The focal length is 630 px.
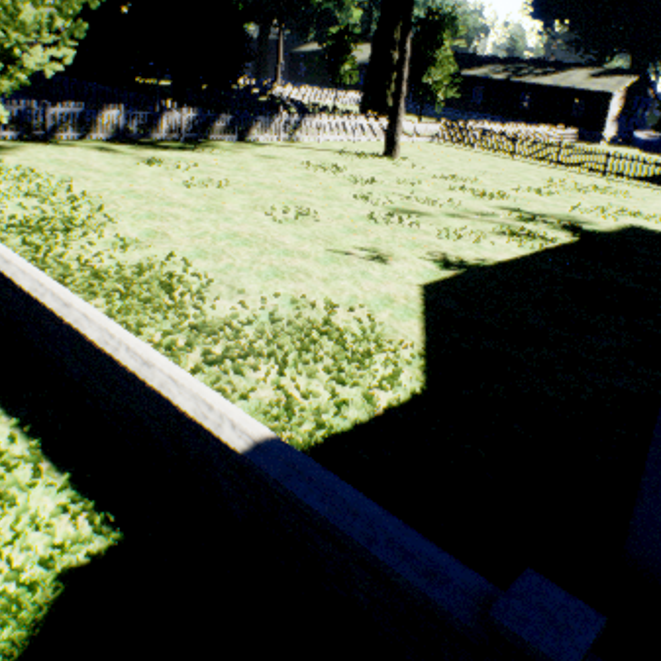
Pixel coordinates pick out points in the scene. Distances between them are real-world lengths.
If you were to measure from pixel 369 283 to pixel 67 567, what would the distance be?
705cm

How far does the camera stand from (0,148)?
59.3 ft

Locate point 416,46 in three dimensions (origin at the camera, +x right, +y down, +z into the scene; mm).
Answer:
(5012, -16707, 34080)

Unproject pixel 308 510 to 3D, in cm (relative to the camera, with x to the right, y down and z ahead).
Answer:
(-13, 110, 435)

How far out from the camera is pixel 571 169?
30.7 metres

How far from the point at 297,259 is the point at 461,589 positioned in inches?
330

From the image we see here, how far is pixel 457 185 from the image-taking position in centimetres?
2169

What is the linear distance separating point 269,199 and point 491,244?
575 cm

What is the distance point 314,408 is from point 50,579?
2.94 m

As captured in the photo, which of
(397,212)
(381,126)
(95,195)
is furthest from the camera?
(381,126)

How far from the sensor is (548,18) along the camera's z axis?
65380 mm

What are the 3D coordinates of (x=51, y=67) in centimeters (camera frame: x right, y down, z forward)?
(-237, -225, 510)

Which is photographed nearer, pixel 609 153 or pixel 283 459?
pixel 283 459

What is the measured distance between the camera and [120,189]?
593 inches

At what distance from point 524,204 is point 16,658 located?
1850cm

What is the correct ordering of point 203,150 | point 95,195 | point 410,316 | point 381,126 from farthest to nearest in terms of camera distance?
point 381,126
point 203,150
point 95,195
point 410,316

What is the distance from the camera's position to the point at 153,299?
9.03 m

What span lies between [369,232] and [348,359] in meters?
6.57

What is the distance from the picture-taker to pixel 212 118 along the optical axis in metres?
24.0

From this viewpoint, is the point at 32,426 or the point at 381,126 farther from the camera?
the point at 381,126

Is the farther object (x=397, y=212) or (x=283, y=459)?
(x=397, y=212)

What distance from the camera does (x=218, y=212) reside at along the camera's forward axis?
1408 centimetres

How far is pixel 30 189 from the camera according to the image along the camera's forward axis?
547 inches
